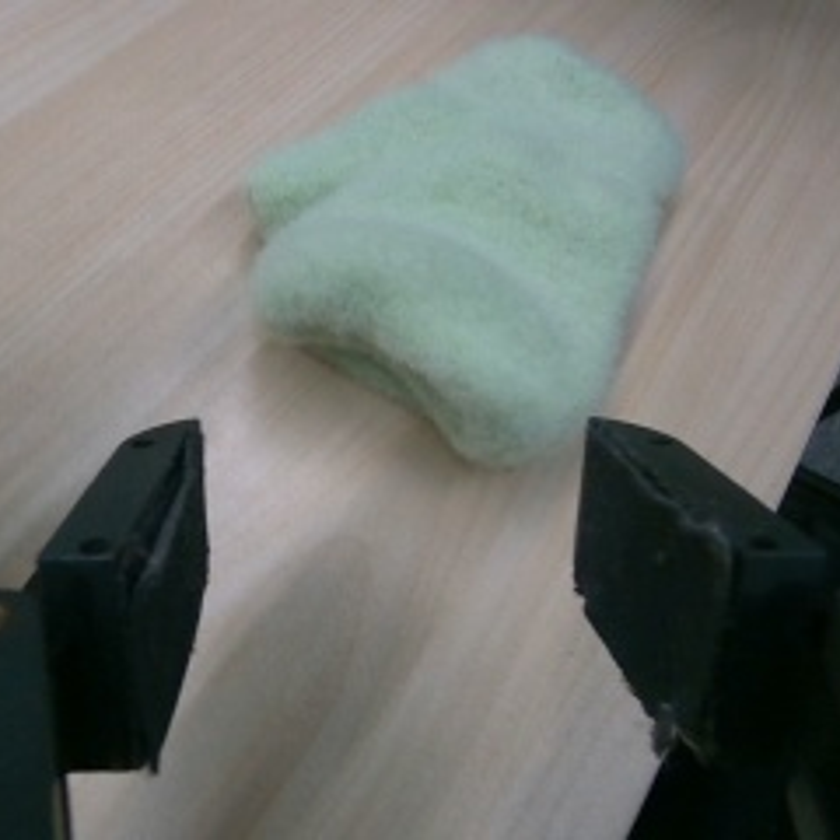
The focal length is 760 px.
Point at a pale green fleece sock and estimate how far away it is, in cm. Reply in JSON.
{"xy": [463, 215], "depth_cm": 15.2}
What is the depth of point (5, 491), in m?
0.138
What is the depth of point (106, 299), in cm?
15.9
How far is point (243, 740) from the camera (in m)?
0.122
